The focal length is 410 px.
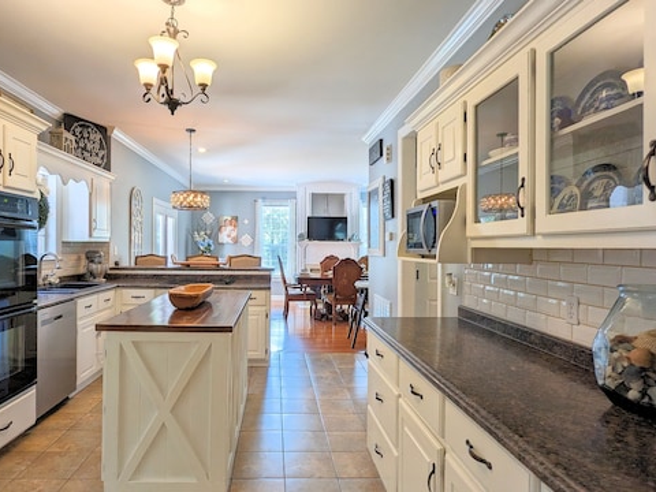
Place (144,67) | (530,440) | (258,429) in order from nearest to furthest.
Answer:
(530,440), (144,67), (258,429)

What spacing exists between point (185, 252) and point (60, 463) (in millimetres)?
7256

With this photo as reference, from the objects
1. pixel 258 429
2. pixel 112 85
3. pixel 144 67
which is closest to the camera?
pixel 144 67

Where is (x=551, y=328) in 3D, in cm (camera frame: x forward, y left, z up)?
(176, -90, -34)

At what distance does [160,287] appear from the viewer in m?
4.18

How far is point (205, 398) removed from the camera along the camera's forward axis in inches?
76.9

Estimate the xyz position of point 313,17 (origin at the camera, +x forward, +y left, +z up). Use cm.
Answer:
(252, 10, 141)

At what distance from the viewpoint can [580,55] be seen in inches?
50.1

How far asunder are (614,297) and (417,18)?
197cm

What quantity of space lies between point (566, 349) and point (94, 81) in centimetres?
382

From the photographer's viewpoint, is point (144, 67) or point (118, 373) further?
point (144, 67)

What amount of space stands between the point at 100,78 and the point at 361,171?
5.47 meters

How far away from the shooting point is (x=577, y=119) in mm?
1298

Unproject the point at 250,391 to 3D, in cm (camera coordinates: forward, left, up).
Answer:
(349, 68, -126)

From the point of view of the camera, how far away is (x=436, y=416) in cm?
141

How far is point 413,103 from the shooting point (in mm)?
3791

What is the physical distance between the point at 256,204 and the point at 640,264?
9015mm

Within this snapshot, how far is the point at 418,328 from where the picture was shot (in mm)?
2158

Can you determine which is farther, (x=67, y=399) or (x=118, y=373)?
(x=67, y=399)

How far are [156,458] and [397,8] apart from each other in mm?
2790

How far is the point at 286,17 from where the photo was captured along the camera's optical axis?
251cm

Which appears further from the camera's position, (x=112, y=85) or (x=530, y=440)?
(x=112, y=85)

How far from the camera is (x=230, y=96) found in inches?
151
